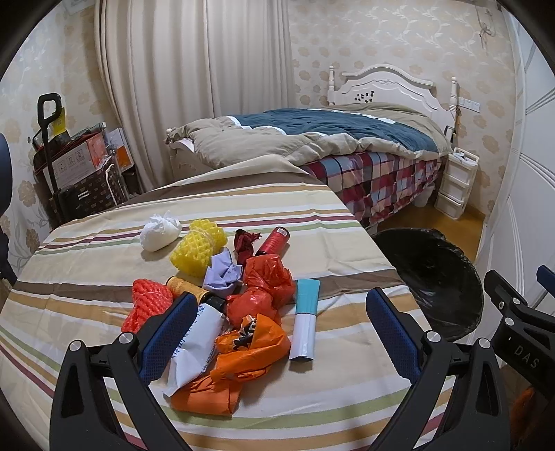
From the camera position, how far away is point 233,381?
0.418 feet

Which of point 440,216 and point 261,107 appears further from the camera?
point 261,107

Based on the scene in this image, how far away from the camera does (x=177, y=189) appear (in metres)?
0.420

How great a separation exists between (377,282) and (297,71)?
9.098ft

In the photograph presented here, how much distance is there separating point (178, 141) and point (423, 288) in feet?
4.145

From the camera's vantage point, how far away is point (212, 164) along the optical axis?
62.1 centimetres

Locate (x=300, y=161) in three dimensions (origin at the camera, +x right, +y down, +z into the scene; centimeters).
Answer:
(5.9, -19.2, 54.3)

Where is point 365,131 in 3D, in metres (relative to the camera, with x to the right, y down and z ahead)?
(0.329, -0.385, 0.695)

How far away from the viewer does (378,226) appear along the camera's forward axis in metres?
1.330

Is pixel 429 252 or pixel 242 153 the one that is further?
pixel 242 153

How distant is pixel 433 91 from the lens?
125.5 centimetres

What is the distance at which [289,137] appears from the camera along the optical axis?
1.785ft

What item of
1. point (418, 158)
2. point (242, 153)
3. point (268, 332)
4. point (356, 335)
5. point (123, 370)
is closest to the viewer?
point (123, 370)

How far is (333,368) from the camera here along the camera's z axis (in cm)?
14.5

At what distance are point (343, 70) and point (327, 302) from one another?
2.781 m

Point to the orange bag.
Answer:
[242, 361]

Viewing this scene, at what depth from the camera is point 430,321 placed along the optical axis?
29.1 cm

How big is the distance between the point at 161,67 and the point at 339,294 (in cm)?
212.9
